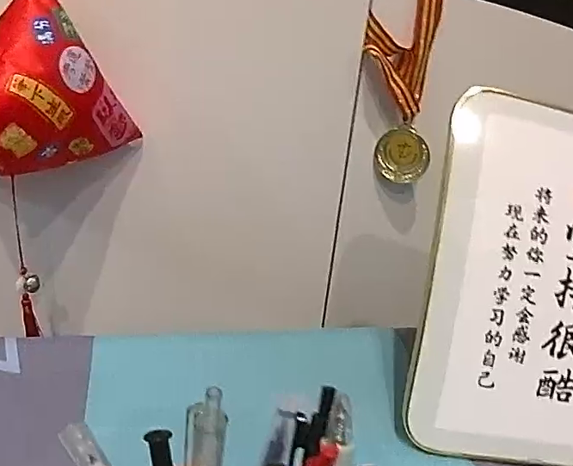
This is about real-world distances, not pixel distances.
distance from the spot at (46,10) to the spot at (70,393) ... 34.7cm
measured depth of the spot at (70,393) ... 33.8cm
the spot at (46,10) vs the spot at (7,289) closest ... The spot at (46,10)
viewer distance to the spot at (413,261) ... 65.9cm
